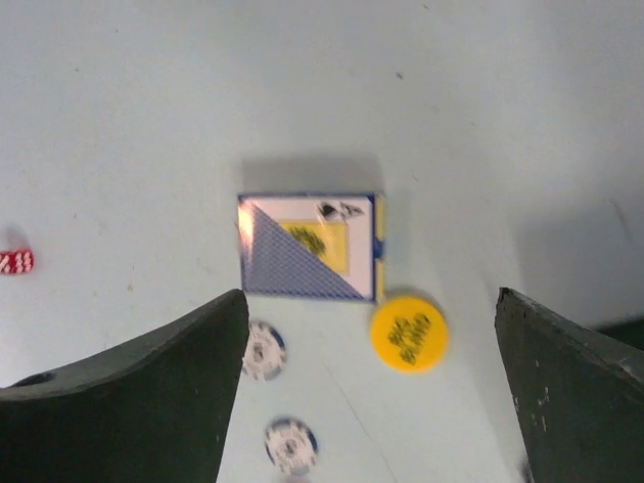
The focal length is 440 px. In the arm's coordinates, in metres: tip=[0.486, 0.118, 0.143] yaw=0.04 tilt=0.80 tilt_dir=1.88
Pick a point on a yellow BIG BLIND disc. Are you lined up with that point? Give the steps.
Yellow BIG BLIND disc: at (409, 324)
Where the gripper would land if lowered straight down: (426, 251)
Offset right in the picture ≈ -0.010 m
Offset up in the picture ≈ -0.047 m
Picture right, in the arm's axes = (cos(yaw), sin(yaw)) = (cos(0.04), sin(0.04)) = (0.999, 0.040)
Picture up, in the arm's axes = (-sin(yaw), cos(yaw)) = (-0.040, 0.999)
Move = offset right × picture right + offset up × picture up = -0.010 × (0.999, 0.040) + (-0.047) × (-0.040, 0.999) = (-0.008, -0.047) m
Goal = tip + move = (0.486, 0.118) + (-0.008, -0.047) = (0.478, 0.071) m
Length of the move = √((-0.008)² + (-0.047)²) = 0.048 m
Lined up (within 0.02 m)? 0.048 ≥ 0.02, so no
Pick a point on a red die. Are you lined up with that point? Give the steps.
Red die: at (15, 261)
Where the gripper would land if lowered straight down: (426, 251)
Offset right in the picture ≈ -0.317 m
Offset up in the picture ≈ -0.016 m
Picture right, in the arm's axes = (cos(yaw), sin(yaw)) = (cos(0.04), sin(0.04)) = (0.999, 0.040)
Picture up, in the arm's axes = (-sin(yaw), cos(yaw)) = (-0.040, 0.999)
Move = offset right × picture right + offset up × picture up = -0.317 × (0.999, 0.040) + (-0.016) × (-0.040, 0.999) = (-0.316, -0.029) m
Goal = tip + move = (0.486, 0.118) + (-0.316, -0.029) = (0.170, 0.089) m
Length of the move = √((-0.316)² + (-0.029)²) = 0.317 m
Lined up (within 0.02 m)? 0.317 ≥ 0.02, so no
